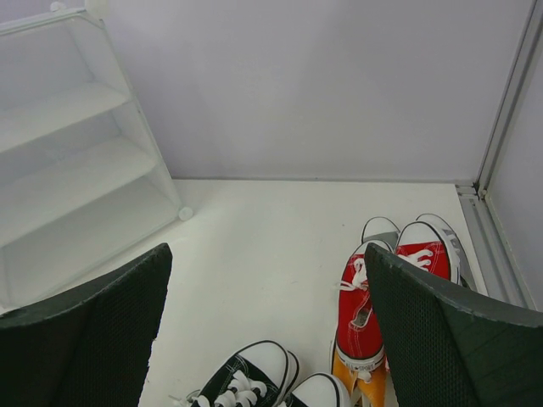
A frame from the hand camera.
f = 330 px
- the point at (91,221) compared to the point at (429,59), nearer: The point at (429,59).
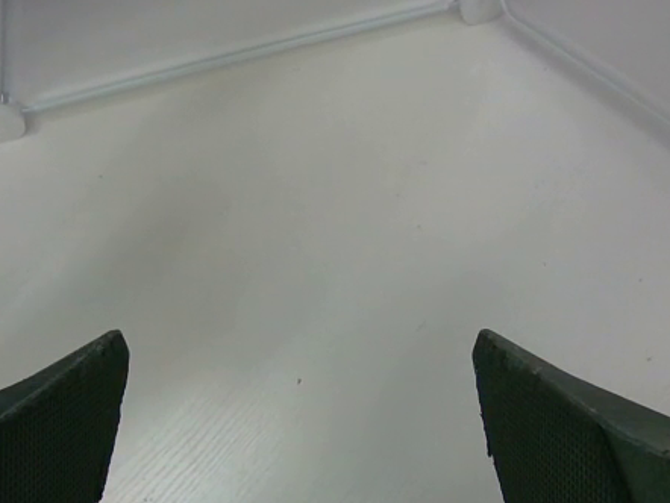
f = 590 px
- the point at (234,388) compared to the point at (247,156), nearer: The point at (234,388).
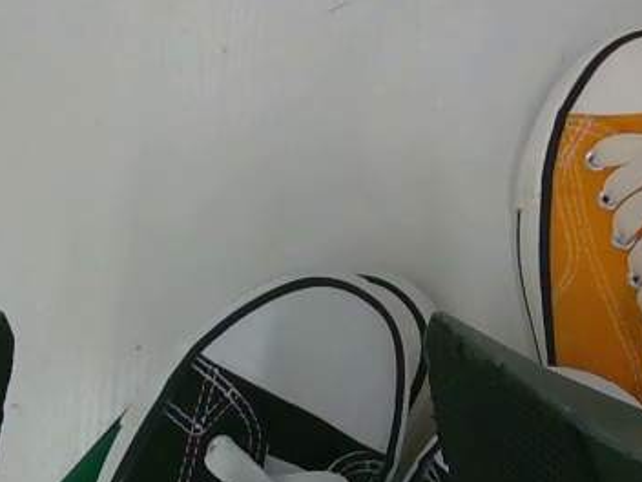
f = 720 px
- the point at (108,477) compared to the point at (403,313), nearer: The point at (108,477).
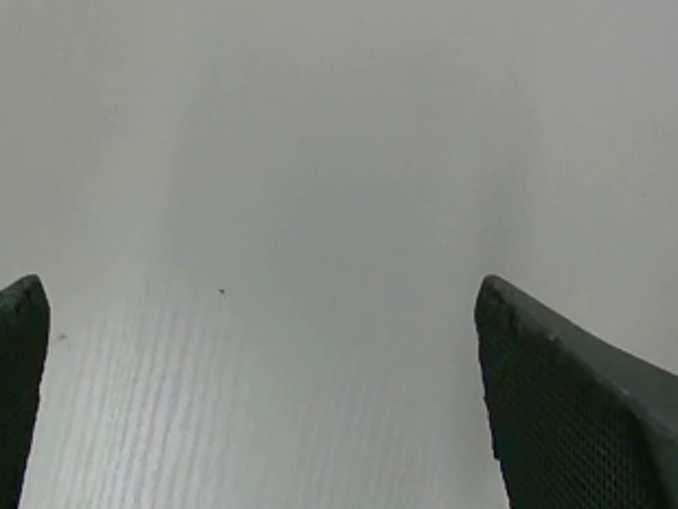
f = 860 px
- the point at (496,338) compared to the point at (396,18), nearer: The point at (496,338).
